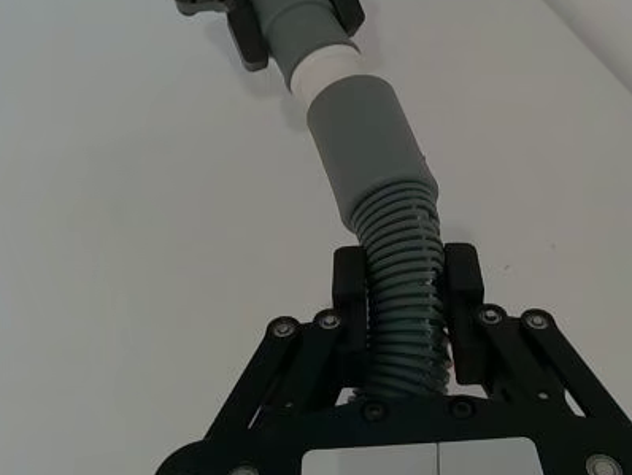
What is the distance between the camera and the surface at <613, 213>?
about 27.8 centimeters
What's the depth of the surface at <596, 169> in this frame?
about 29.1 centimeters
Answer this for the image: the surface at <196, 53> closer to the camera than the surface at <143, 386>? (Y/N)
N
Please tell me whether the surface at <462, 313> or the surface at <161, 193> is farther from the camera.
the surface at <161, 193>
